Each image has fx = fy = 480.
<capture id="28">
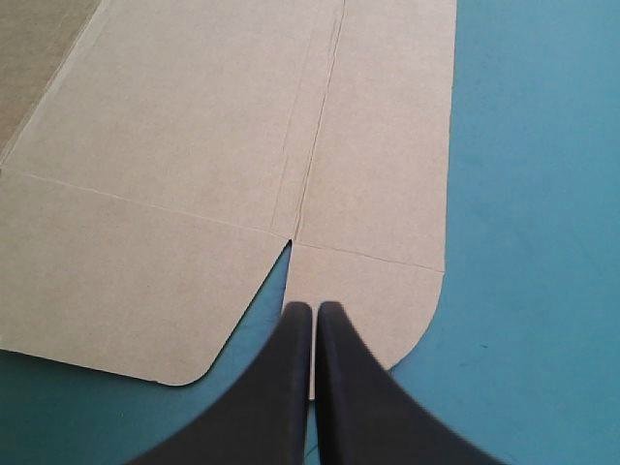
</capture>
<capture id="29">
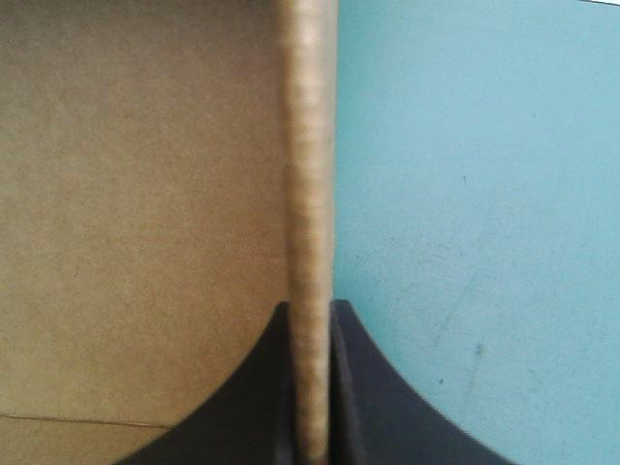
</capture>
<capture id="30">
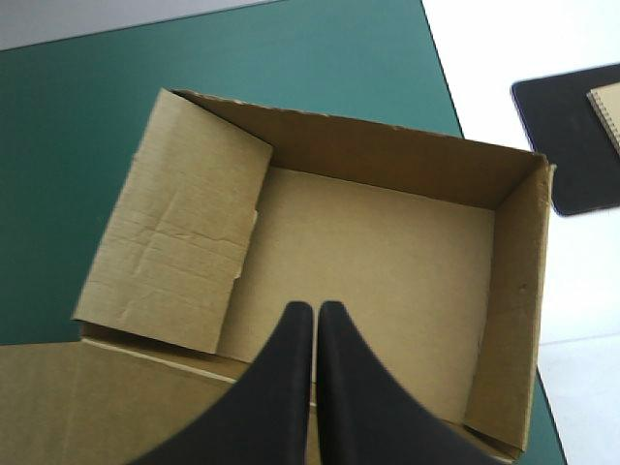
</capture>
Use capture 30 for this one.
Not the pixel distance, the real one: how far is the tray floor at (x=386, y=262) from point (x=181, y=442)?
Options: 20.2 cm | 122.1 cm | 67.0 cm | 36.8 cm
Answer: 36.8 cm
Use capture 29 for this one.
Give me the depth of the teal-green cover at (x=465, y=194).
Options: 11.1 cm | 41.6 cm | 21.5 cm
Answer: 41.6 cm
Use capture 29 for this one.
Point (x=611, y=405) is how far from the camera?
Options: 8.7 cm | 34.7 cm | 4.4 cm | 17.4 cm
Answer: 34.7 cm
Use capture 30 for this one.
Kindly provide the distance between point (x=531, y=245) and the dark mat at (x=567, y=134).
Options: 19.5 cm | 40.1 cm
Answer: 19.5 cm
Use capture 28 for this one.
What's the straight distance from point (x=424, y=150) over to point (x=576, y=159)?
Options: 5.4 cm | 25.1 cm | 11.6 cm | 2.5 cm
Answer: 11.6 cm
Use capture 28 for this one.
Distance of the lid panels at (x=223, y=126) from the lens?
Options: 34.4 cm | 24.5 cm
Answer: 34.4 cm
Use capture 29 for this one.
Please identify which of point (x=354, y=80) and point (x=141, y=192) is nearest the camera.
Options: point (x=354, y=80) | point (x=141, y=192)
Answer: point (x=141, y=192)
